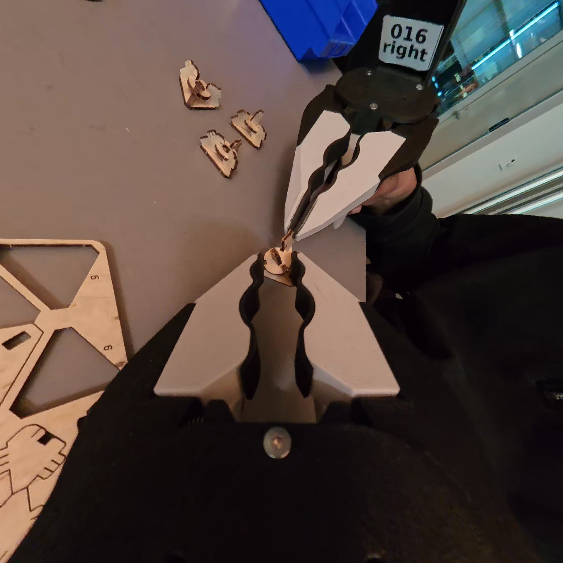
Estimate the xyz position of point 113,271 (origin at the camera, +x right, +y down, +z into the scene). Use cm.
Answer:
(-7.9, -0.4, 11.1)

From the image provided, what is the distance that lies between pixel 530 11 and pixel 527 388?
6.602 meters

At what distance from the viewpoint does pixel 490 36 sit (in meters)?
3.970

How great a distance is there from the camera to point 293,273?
0.138m

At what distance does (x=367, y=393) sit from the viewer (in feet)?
0.209

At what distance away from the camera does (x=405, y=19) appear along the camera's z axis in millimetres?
153

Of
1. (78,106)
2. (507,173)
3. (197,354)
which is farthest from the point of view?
(507,173)

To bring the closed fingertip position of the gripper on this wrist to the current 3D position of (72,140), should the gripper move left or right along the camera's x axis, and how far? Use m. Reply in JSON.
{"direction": "left", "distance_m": 0.103}

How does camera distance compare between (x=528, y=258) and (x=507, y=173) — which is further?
(x=507, y=173)

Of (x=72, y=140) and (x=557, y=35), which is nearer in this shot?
(x=72, y=140)

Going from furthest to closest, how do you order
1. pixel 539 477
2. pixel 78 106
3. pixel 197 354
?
1. pixel 539 477
2. pixel 78 106
3. pixel 197 354

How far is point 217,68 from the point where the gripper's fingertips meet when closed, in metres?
0.200

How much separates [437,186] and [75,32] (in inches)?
127.04

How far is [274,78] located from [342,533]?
15.16 inches

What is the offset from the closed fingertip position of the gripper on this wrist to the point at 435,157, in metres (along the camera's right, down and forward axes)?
(1.854, -1.480, 2.684)

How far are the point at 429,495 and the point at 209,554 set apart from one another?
0.128 feet

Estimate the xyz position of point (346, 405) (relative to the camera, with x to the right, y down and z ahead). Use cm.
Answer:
(1.7, 3.2, 6.0)

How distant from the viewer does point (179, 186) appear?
0.493 feet

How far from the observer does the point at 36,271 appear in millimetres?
93

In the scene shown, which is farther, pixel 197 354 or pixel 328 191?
pixel 328 191

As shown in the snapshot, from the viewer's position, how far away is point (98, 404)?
0.061 metres

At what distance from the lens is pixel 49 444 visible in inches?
3.08

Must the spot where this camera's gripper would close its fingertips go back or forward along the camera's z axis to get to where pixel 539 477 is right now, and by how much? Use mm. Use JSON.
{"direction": "forward", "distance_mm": 32}

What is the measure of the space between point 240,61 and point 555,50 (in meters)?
4.090

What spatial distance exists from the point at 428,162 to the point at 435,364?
11.423 ft

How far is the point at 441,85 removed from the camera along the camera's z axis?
3.951m

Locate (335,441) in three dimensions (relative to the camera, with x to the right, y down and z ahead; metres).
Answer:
(0.012, 0.034, 0.050)
